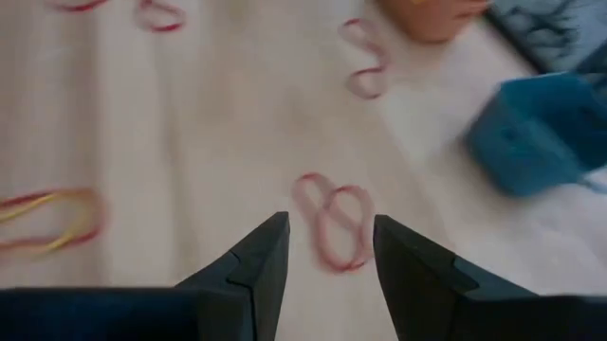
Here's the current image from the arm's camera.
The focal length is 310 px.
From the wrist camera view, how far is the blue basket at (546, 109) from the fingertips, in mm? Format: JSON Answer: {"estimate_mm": 367}
